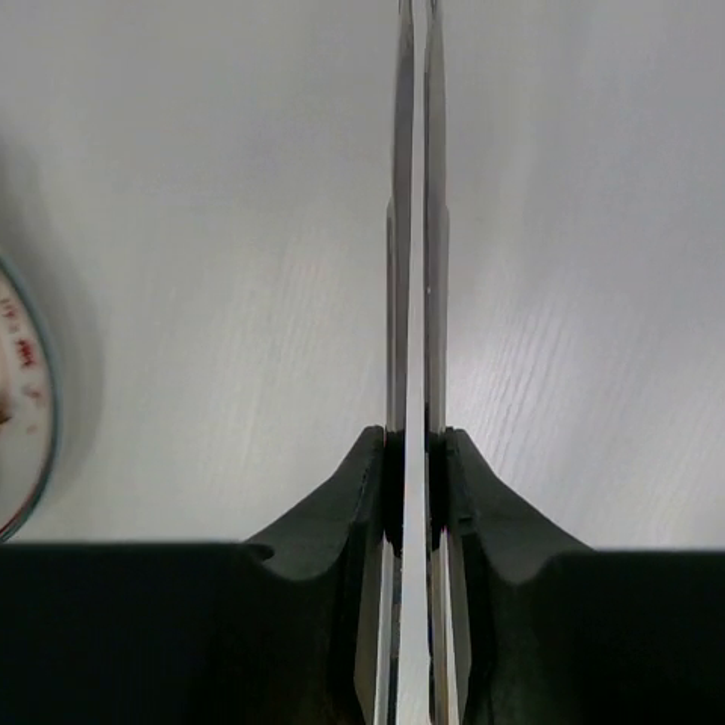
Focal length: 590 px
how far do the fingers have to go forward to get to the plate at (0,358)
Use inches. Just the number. 3.7
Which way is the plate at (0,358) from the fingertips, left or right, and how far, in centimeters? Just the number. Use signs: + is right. -19.6
